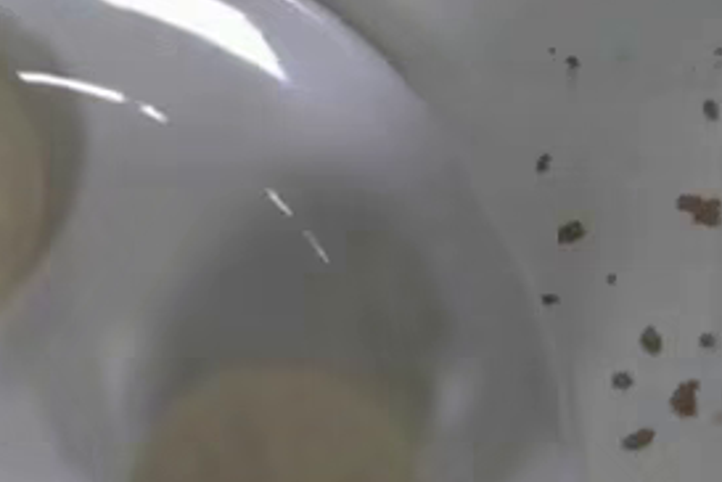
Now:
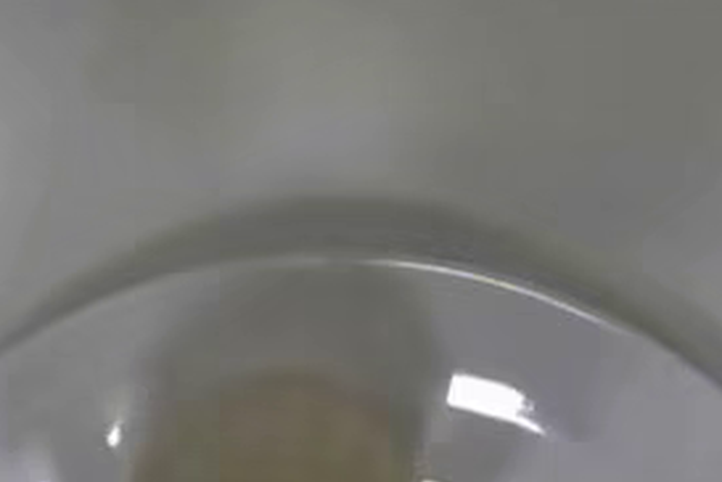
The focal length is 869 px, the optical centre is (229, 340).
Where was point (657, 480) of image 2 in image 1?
[318, 154]
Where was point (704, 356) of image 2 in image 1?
[397, 52]
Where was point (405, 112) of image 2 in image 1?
out of view
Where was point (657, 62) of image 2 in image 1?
out of view
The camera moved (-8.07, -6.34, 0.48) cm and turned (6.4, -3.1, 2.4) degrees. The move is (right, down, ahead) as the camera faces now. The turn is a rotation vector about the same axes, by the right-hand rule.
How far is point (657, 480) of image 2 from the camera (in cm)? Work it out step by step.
Same point in image 1: (318, 154)
Lens distortion: small
With the camera's turn undone = (318, 154) rotated by (-6.4, 3.1, -2.4) degrees = (358, 248)
Parallax in x = 358 - 657 = -299 px
Pixels from centre = 358 - 229 = 129 px
Depth = (focal length · move right - pixels from centre · move ahead) / parallax = (869 · (-8.07) - 129 · 0.48) / (-299) = (-7012.83 - 61.92) / (-299) = -7074.75 / (-299) = 23.7 cm
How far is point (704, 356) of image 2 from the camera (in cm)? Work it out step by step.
Same point in image 1: (397, 52)
Lens distortion: small
With the camera's turn undone = (397, 52) rotated by (-6.4, 3.1, -2.4) degrees = (430, 146)
Parallax in x = 430 - 704 = -274 px
Pixels from centre = 430 - 229 = 201 px
Depth = (focal length · move right - pixels from centre · move ahead) / parallax = (869 · (-8.07) - 201 · 0.48) / (-274) = (-7012.83 - 96.48) / (-274) = -7109.31 / (-274) = 25.9 cm
